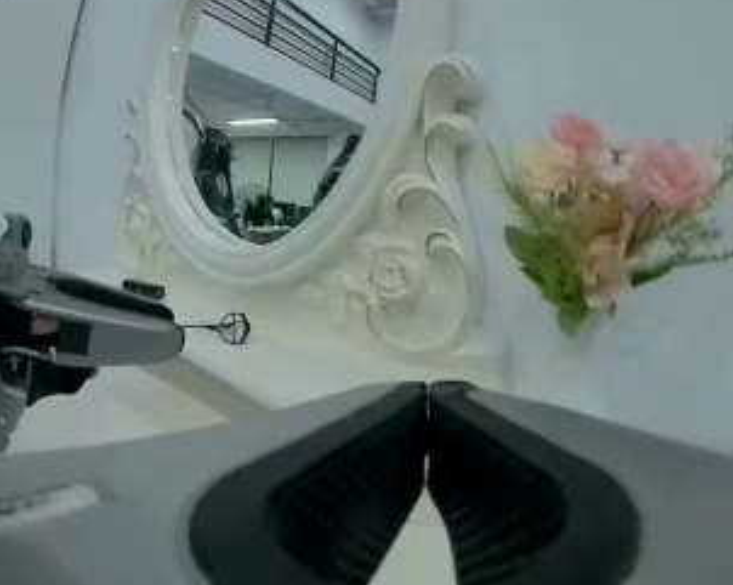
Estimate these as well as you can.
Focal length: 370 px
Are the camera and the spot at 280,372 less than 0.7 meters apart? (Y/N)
Y

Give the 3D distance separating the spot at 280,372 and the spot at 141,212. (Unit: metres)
0.431

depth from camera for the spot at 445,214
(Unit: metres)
0.353

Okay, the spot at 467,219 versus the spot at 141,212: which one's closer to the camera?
spot at 467,219

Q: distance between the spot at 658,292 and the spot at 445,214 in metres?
0.234

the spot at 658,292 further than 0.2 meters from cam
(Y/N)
Y

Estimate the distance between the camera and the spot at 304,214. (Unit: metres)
0.468

